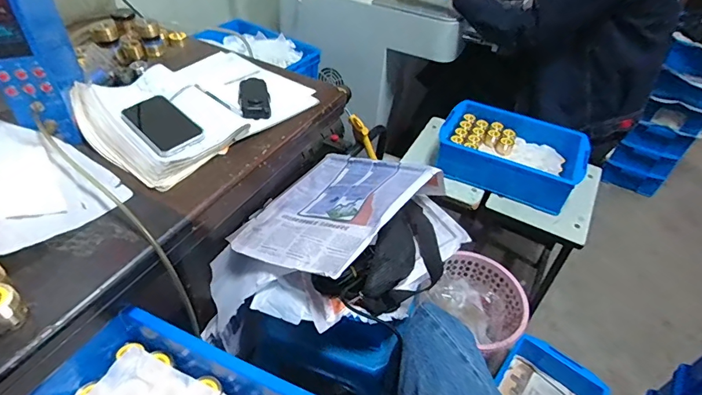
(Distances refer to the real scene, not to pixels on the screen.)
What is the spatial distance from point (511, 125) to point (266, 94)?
0.731 metres

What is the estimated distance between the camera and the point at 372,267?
0.707 meters

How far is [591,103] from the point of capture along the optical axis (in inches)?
45.63

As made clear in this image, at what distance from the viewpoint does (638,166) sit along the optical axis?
1634 mm

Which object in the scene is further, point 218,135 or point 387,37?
point 387,37

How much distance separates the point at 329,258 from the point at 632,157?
150.0cm

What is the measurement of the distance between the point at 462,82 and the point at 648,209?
0.938 metres

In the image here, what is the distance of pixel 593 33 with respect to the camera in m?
1.070

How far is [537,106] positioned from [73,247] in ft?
3.890

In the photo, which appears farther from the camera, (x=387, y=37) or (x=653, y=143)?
(x=653, y=143)

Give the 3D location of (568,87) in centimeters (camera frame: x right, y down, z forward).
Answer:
(58.9, -29.7, 114.7)

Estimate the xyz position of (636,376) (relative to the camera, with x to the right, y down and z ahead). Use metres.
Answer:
(0.807, 0.504, 1.196)

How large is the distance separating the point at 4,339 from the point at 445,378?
0.488 meters

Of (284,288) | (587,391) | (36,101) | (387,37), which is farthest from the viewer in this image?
(387,37)

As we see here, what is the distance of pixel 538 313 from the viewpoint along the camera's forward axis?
1.317 meters

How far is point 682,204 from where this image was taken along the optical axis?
1662 millimetres

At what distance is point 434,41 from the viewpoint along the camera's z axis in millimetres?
1195

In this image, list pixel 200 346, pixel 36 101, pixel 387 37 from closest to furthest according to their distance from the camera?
pixel 200 346
pixel 36 101
pixel 387 37

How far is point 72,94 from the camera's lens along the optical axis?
2.117 feet

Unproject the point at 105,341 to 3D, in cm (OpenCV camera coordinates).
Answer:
(-31.2, 18.3, 53.8)

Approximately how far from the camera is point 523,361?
3.856 feet

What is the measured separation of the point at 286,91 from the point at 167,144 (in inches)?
9.50

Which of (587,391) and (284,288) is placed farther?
(587,391)
